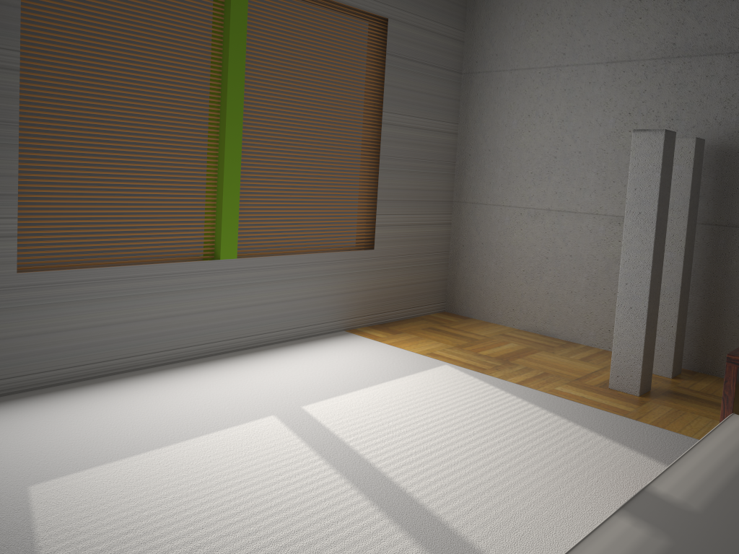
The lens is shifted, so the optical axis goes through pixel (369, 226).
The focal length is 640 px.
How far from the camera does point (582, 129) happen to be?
17.3 ft

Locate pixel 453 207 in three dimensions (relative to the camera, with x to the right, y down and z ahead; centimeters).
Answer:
(82, -18, 619)

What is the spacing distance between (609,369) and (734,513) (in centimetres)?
316

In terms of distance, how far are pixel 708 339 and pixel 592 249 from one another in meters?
1.07

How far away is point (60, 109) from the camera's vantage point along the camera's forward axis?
11.7 feet

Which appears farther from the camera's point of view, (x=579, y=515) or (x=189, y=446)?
(x=189, y=446)

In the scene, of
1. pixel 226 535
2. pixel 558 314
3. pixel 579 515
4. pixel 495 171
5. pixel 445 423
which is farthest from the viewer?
pixel 495 171

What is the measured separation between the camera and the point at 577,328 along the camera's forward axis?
17.5ft

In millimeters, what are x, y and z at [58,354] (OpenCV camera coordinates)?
(-1760, 729, 3615)

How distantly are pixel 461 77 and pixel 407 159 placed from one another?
3.58ft

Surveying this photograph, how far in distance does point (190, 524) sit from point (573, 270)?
3.91 metres

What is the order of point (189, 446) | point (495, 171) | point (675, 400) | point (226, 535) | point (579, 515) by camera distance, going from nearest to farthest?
point (226, 535) → point (579, 515) → point (189, 446) → point (675, 400) → point (495, 171)

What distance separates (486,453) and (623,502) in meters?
0.64

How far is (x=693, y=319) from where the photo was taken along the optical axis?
471 cm

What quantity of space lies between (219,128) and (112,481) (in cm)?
241

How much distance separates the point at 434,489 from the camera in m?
2.69

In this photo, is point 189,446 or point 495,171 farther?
point 495,171

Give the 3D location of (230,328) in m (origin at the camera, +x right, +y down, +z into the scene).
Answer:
(-0.97, 0.72, 4.45)

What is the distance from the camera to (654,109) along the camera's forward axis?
4876mm

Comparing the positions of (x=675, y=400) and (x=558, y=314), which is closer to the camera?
(x=675, y=400)

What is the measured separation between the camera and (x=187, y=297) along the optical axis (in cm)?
418

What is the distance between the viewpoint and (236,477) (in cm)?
269

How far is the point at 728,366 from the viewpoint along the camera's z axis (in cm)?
239
